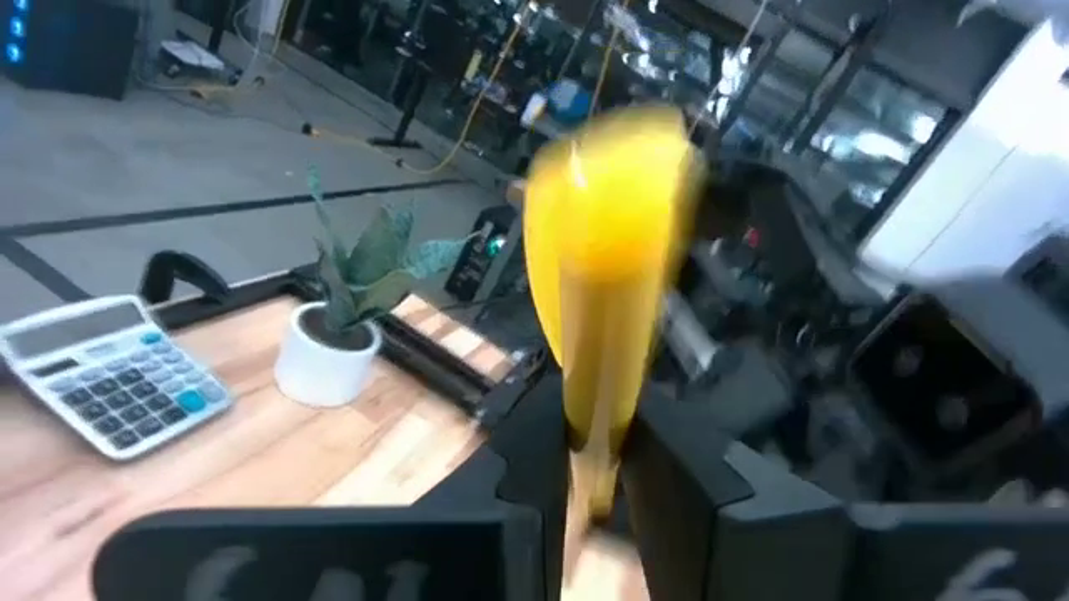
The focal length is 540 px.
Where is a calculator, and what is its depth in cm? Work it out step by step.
Location: (97, 361)
Endpoints: (49, 309), (175, 438)
Size in pixels = sqrt((175 - 49)^2 + (438 - 309)^2) = 180 px
True size ≈ 15.5 cm
Depth = focal length * true size / size in pixels = 540 * 15.5 / 180 = 46.5 cm
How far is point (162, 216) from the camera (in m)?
2.378
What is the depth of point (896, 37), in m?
3.679
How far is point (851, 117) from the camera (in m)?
3.771
